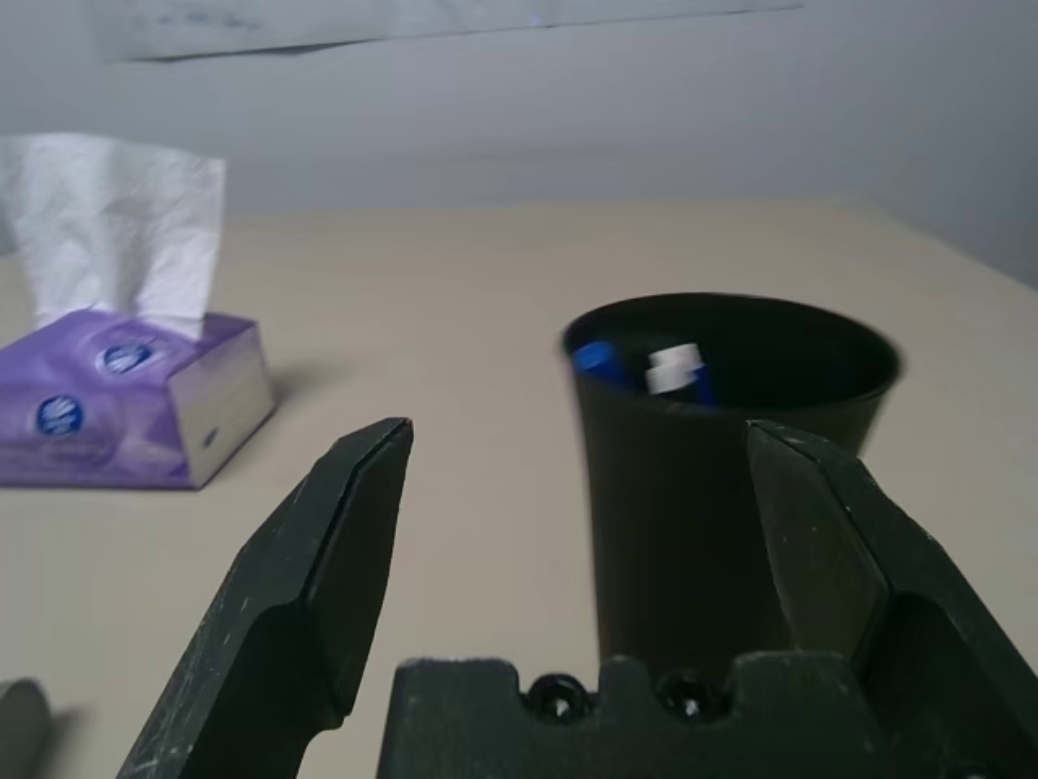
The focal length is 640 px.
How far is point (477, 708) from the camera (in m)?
0.063
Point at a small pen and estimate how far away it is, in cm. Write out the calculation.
Pixel: (673, 370)
Edges: (646, 374), (707, 374)
Size in the image = 707 − 646 = 61 px
True size ≈ 1.9 cm
Distance = focal length × true size ÷ size in the image = 640 × 1.9 ÷ 61 = 19.9 cm
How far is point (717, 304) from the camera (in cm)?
19.5
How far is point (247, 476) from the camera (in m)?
0.330
